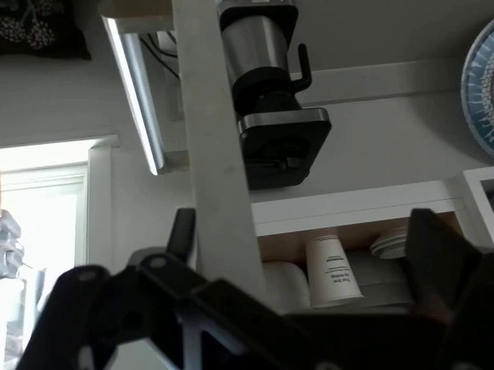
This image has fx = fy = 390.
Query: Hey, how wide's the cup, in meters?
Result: 0.063 meters
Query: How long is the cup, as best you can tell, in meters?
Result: 0.100 meters
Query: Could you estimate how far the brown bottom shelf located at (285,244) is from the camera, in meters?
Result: 0.604 meters
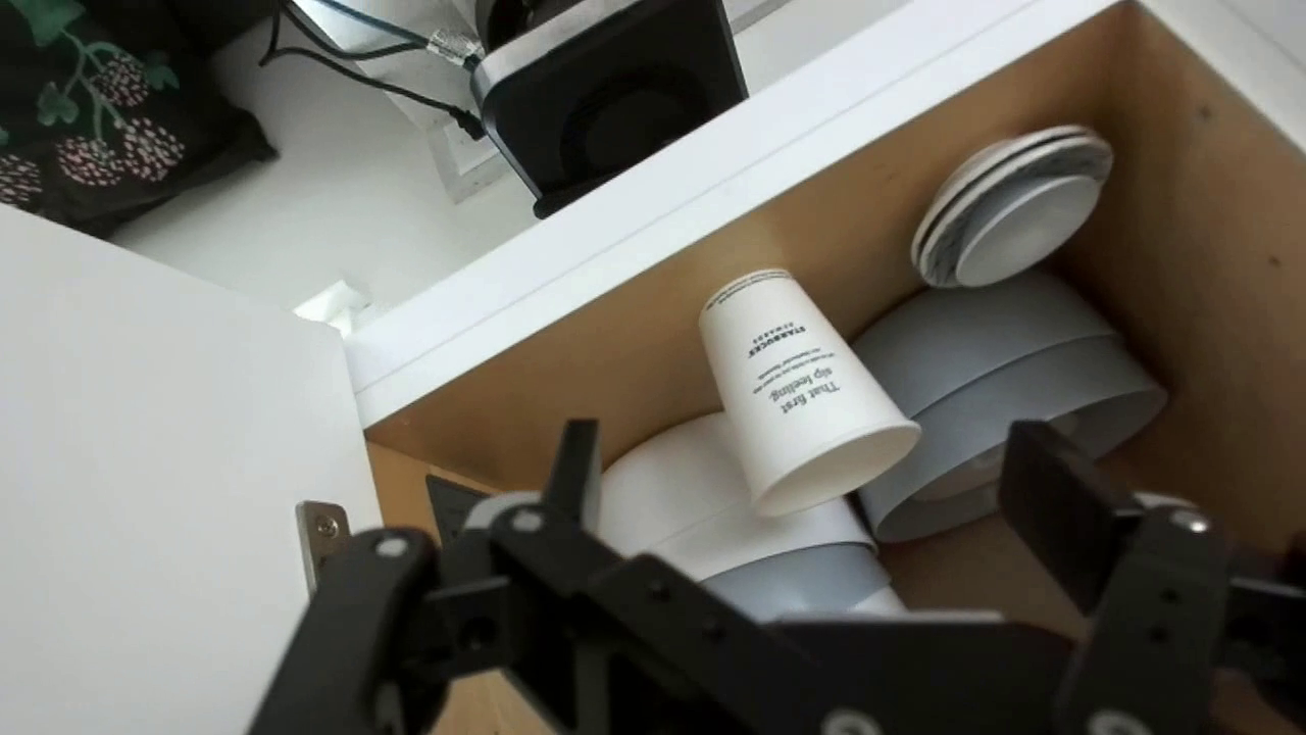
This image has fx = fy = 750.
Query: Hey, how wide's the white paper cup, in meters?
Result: 0.065 meters
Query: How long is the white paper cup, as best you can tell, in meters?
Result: 0.112 meters
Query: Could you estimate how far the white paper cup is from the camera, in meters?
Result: 0.319 meters
